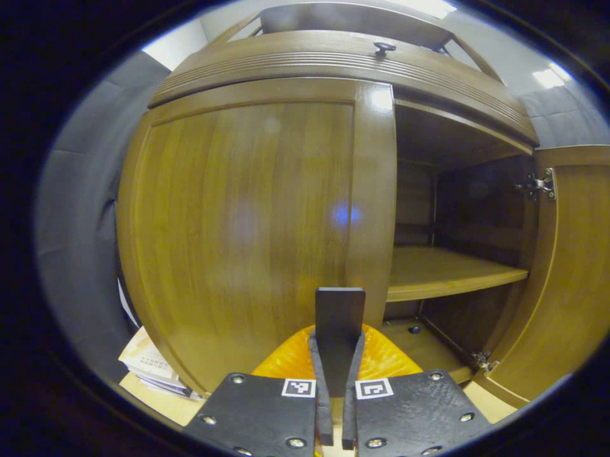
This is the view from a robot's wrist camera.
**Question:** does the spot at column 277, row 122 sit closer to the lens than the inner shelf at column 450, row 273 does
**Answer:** Yes

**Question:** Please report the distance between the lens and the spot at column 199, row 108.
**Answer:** 0.149 meters

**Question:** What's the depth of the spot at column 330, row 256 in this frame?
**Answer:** 0.158 meters

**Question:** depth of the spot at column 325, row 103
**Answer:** 0.146 meters

